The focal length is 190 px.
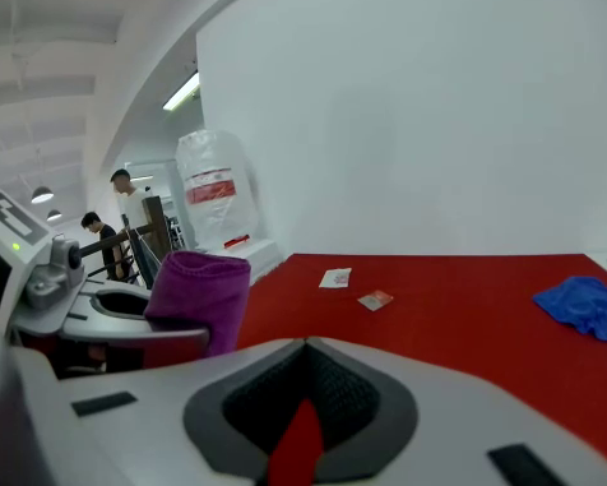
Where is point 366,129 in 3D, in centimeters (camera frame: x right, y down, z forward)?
(21.0, -37.8, 57.2)

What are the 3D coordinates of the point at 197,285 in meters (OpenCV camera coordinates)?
(-0.070, 0.027, 0.115)

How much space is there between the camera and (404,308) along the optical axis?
40.4 cm

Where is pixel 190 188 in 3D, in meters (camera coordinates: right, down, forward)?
(-0.411, -0.201, 0.632)

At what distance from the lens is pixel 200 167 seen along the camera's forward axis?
61.1 centimetres

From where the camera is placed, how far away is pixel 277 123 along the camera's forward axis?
2.312 ft

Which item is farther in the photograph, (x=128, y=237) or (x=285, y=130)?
(x=128, y=237)

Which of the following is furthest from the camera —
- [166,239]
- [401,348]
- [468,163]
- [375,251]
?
[166,239]

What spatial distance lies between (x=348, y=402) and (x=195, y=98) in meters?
3.882

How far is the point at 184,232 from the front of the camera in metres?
3.457

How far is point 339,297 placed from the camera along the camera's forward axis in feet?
1.642

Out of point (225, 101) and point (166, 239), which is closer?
point (225, 101)

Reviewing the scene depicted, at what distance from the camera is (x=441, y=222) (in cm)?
55.7

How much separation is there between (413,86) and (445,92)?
0.101 m

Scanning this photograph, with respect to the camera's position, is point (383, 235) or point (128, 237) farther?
point (128, 237)

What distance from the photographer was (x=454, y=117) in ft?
1.430

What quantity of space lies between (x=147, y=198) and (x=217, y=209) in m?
1.568

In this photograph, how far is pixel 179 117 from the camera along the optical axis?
116.21 inches

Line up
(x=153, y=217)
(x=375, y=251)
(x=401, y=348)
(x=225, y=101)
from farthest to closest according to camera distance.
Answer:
1. (x=153, y=217)
2. (x=225, y=101)
3. (x=375, y=251)
4. (x=401, y=348)

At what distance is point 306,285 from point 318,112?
1.985 feet

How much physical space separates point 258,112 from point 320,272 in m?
0.709

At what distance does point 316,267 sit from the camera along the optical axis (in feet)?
2.313

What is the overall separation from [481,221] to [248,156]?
94.7 cm
